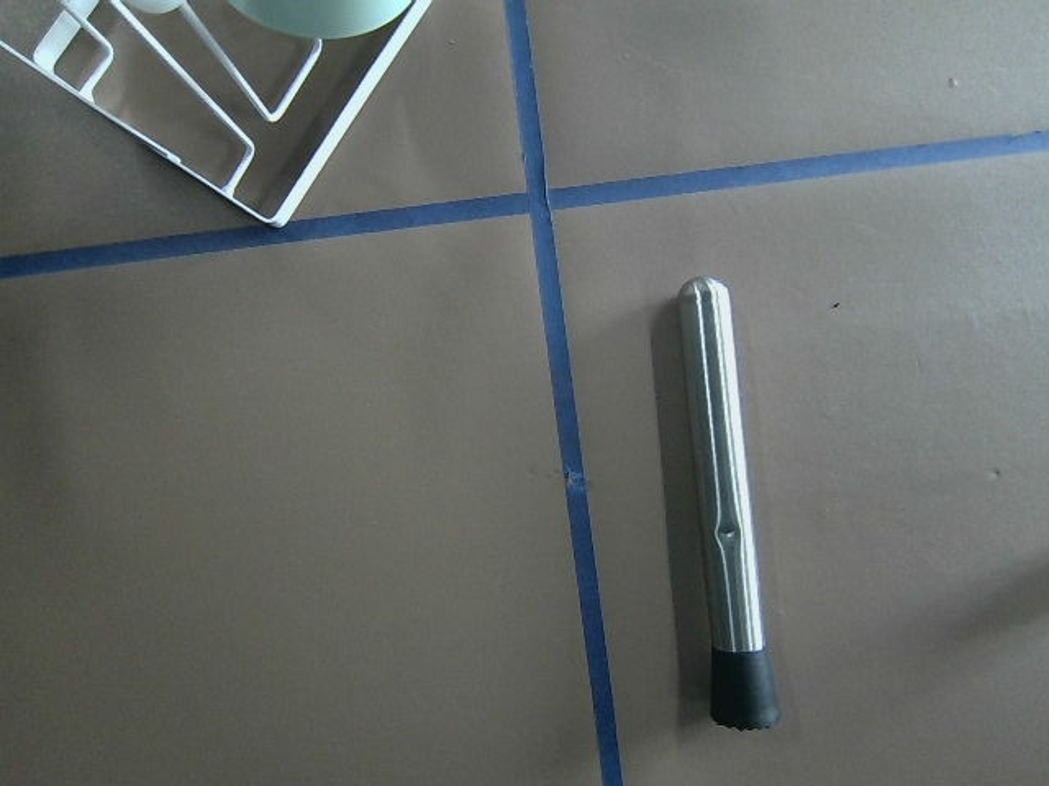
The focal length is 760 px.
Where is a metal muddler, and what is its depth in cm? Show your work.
Location: (744, 703)
Opposite edges: (711, 278), (747, 729)
Size in pixels = √((747 - 711)² + (729 - 278)²) = 452 px
Physical size ≈ 20.8 cm
Distance from the camera = focal length · physical size / size in pixels = 760 · 20.8 / 452 = 35.0 cm
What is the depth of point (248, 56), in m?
0.35
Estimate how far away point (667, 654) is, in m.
0.37
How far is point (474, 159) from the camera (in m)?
0.36
